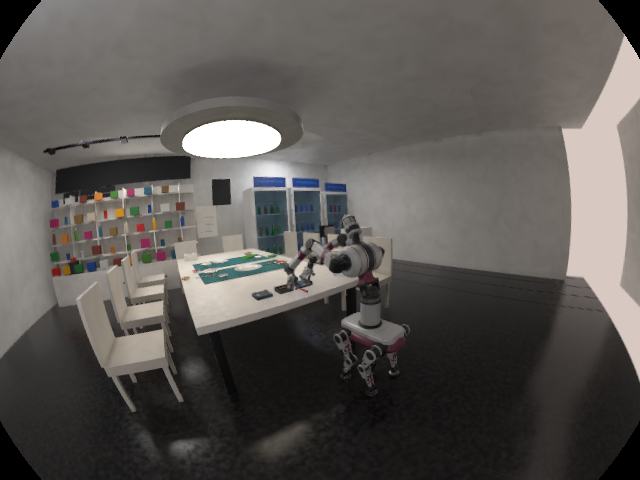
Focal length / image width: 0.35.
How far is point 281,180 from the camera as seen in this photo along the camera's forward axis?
5.683 meters

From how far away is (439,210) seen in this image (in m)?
4.994

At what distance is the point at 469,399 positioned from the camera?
3.725 ft

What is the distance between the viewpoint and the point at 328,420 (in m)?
1.231

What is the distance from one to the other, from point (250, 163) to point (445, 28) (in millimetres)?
6019

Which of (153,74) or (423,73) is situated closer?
(153,74)

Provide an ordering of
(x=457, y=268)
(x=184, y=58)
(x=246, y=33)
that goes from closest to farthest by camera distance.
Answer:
(x=246, y=33) → (x=184, y=58) → (x=457, y=268)

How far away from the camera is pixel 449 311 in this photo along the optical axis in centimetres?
268.6

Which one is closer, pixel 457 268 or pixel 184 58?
pixel 184 58

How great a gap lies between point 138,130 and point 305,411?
472.3 centimetres

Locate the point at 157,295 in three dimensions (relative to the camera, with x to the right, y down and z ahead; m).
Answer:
(-2.364, 0.807, 2.550)

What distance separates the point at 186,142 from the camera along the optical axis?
236.9 cm

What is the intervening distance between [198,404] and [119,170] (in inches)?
216.59

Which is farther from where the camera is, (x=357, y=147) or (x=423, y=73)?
(x=357, y=147)

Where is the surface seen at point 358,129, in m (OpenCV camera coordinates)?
(0.837, -2.403, 4.362)

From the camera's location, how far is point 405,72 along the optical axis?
211.9 centimetres

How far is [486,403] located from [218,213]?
21.533ft

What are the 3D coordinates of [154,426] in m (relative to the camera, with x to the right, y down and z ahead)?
(-1.262, 1.422, 0.907)

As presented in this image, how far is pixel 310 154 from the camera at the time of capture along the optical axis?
6352mm

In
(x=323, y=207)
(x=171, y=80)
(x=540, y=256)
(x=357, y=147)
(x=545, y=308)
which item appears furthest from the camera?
(x=323, y=207)

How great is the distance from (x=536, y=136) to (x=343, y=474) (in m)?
6.025

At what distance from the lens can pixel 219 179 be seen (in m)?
5.288

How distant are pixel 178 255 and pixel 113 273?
273.9cm
